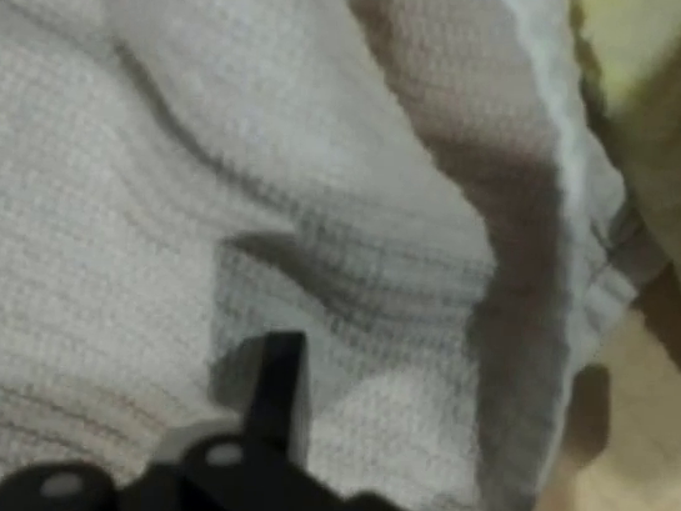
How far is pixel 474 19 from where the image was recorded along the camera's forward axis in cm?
16.1

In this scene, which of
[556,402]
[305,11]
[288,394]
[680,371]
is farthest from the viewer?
[680,371]

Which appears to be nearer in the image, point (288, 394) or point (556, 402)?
point (288, 394)

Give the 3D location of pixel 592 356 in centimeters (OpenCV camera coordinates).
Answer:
(5.6, 2.3, 20.1)

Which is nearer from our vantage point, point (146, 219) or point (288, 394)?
point (288, 394)

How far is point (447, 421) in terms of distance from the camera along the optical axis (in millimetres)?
192

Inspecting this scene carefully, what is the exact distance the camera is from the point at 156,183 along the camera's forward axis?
0.168 m

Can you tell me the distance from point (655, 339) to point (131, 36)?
0.128 meters

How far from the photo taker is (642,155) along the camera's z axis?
0.172 m

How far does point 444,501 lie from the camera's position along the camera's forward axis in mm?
193

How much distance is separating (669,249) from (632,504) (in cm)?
6.6

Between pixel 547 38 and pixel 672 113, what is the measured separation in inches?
1.13

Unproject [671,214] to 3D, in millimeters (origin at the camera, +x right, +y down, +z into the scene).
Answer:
(66, -8, 180)

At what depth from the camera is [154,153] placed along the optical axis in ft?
0.545

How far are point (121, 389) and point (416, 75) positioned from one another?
0.265 ft

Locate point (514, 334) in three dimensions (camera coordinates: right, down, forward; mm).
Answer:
(36, 16, 188)

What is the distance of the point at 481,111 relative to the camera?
16.8 centimetres

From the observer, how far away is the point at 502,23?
0.523 ft

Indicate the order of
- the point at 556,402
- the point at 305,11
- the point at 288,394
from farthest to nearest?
the point at 556,402
the point at 305,11
the point at 288,394

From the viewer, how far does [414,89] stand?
170 mm

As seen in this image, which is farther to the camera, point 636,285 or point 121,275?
point 636,285

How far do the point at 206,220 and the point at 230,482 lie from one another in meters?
0.071

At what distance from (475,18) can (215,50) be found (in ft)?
0.149
